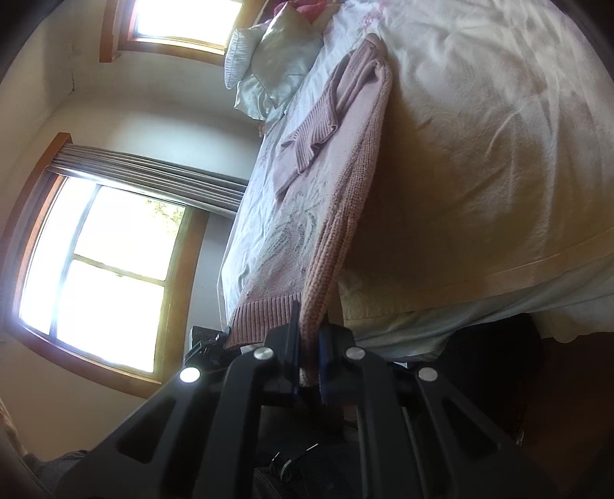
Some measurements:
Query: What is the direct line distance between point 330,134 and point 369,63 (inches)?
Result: Roughly 6.5 inches.
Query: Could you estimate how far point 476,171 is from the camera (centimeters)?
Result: Roughly 16.3 centimeters.
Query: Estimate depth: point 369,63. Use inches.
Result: Roughly 12.0 inches.
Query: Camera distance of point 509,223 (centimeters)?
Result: Roughly 14.5 centimeters.
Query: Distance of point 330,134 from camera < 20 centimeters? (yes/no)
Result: No.
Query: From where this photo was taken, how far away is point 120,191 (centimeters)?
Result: Roughly 149.2 centimeters.
